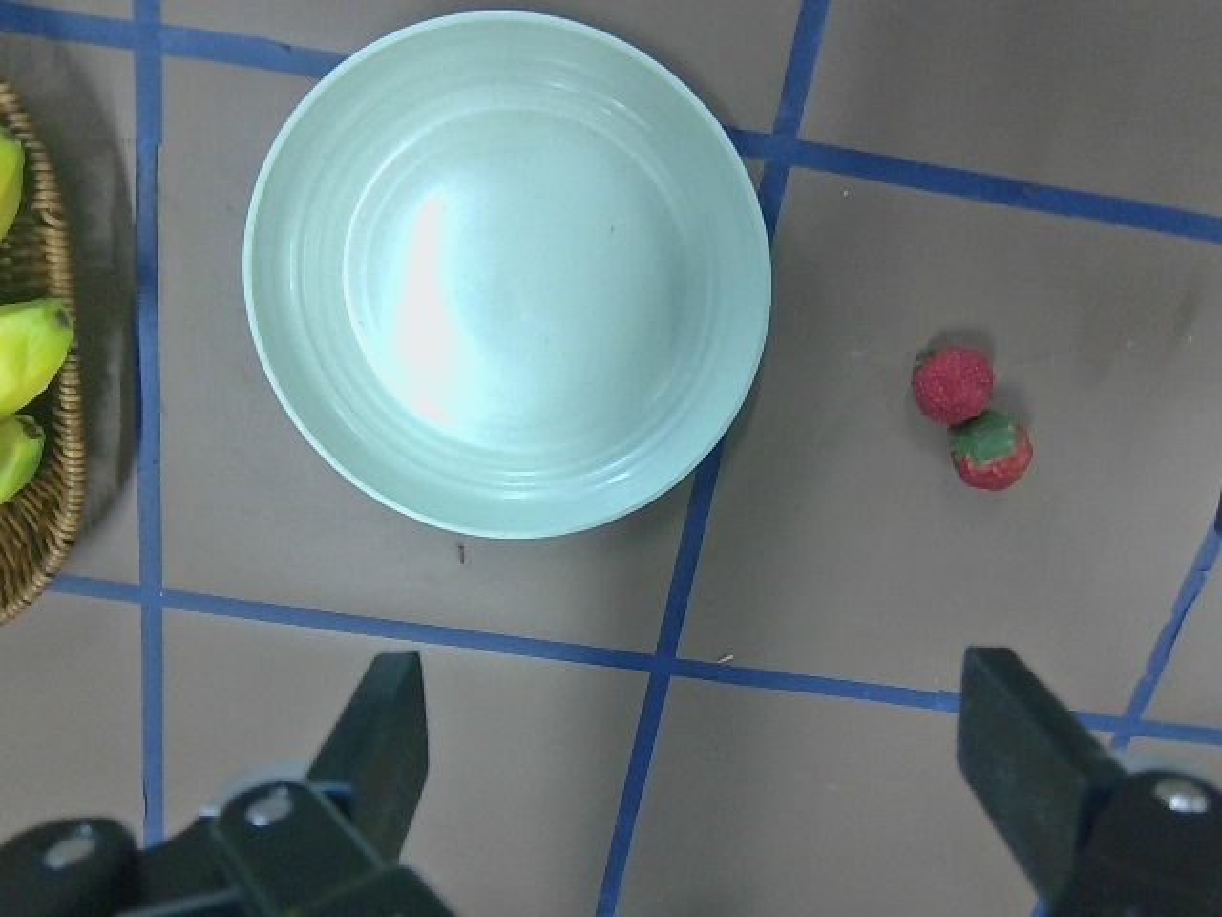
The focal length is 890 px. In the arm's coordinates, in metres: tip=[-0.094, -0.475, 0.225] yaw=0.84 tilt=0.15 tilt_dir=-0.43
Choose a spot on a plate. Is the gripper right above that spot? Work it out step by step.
Plate: at (506, 268)
Going straight down, the gripper lands at: (641, 366)
Error right in the picture ≈ -0.053 m
Error up in the picture ≈ 0.041 m
Picture right, in the arm's axes = (cos(yaw), sin(yaw)) = (cos(0.84), sin(0.84)) = (0.667, 0.745)
Picture up, in the arm's axes = (-sin(yaw), cos(yaw)) = (-0.745, 0.667)
Move = error right * picture right + error up * picture up = -0.053 * (0.667, 0.745) + 0.041 * (-0.745, 0.667) = (-0.066, -0.012) m
Goal = tip + move = (-0.094, -0.475) + (-0.066, -0.012) = (-0.160, -0.487) m
Distance to move = sqrt((-0.066)^2 + (-0.012)^2) = 0.067 m
Lined up (within 0.02 m)? 0.067 >= 0.02, so no
